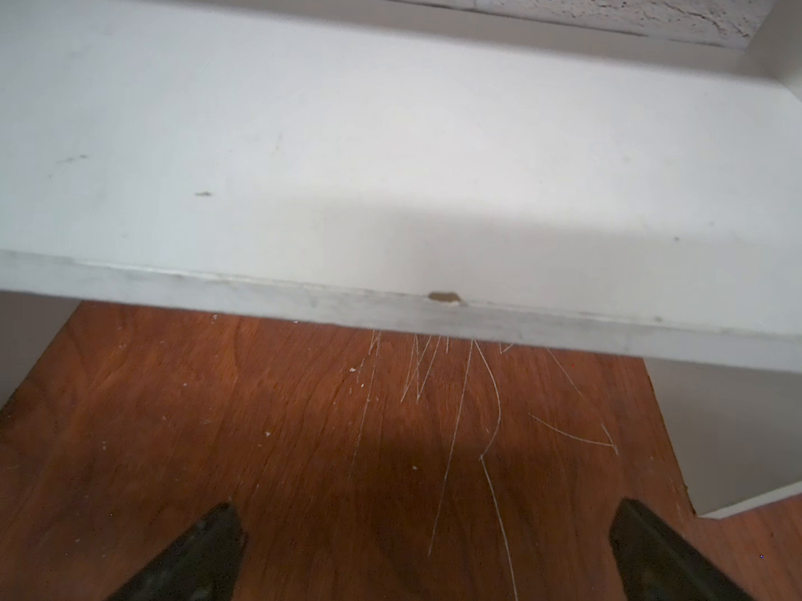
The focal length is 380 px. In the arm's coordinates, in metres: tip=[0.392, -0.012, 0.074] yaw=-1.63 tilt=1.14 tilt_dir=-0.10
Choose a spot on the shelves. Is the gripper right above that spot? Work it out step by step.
Shelves: at (376, 172)
Where the gripper would land: (418, 564)
Offset right in the picture ~ -0.020 m
Offset up in the picture ~ 0.058 m
Picture right, in the arm's axes = (cos(yaw), sin(yaw)) = (cos(-1.63), sin(-1.63)) = (-0.059, -0.998)
Picture up, in the arm's axes = (-sin(yaw), cos(yaw)) = (0.998, -0.059)
Move = offset right * picture right + offset up * picture up = -0.020 * (-0.059, -0.998) + 0.058 * (0.998, -0.059) = (0.059, 0.017) m
New position = tip + move = (0.392, -0.012) + (0.059, 0.017) = (0.451, 0.005) m
Distance to move = sqrt(0.059**2 + 0.017**2) = 0.061 m
Lined up (within 0.02 m)? 0.061 >= 0.02, so no
